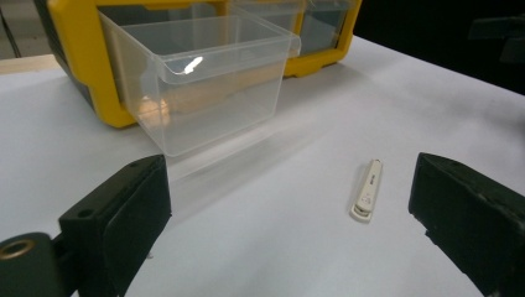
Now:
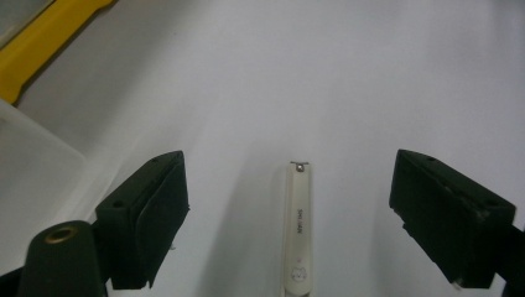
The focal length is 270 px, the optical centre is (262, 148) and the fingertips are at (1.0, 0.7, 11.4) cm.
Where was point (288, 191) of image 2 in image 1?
[367, 169]
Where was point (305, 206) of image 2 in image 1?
[377, 174]
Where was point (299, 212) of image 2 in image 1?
[372, 176]
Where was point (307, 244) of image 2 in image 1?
[375, 191]
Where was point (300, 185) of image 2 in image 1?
[376, 165]
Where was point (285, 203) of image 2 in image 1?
[364, 173]
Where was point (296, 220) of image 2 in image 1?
[370, 178]
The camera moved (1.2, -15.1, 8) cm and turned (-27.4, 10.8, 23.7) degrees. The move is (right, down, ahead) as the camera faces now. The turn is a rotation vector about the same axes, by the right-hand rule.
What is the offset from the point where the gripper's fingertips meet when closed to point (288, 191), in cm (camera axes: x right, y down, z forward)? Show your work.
Match in image 1: (367, 169)
Lens distortion: small
Without the rotation = (367, 169) rotated by (27.4, -10.8, -23.7) degrees = (292, 2)
Shift in y = 2 − 191 = -189 px
Pixels from centre = 2 − 148 = -146 px
Depth = (focal length × move down − pixels from centre × move ahead) / shift = (270 × (-15.1) − (-146) × 8) / (-189) = (-4077 − (-1168)) / (-189) = -2909 / (-189) = 15.4 cm
Right of the camera = (x − centre x) × depth / focal length = (288 − 262) × 15.4 / 270 = 1.5 cm
Down from the camera = (y − centre y) × depth / focal length = (191 − 148) × 15.4 / 270 = 2.5 cm
From the fingertips = (right, down, depth) − fingertips = (1.5, 2.5, 15.4) − (1.0, 0.7, 11.4) = (0.5, 1.8, 4.0) cm
Is that point where the fingertips would close? no
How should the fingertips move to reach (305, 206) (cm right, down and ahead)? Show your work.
Match in image 1: (377, 174)
Lens distortion: small
Without the rotation = (377, 174) rotated by (27.4, -10.8, -23.7) degrees = (303, 3)
Shift in y = 3 − 206 = -203 px
Pixels from centre = 3 − 148 = -145 px
Depth = (focal length × move down − pixels from centre × move ahead) / shift = (270 × (-15.1) − (-145) × 8) / (-203) = (-4077 − (-1160)) / (-203) = -2917 / (-203) = 14.4 cm
Right of the camera = (x − centre x) × depth / focal length = (305 − 262) × 14.4 / 270 = 2.3 cm
Down from the camera = (y − centre y) × depth / focal length = (206 − 148) × 14.4 / 270 = 3.1 cm
From the fingertips = (right, down, depth) − fingertips = (2.3, 3.1, 14.4) − (1.0, 0.7, 11.4) = (1.3, 2.4, 3.0) cm
Is that point where the fingertips would close? no
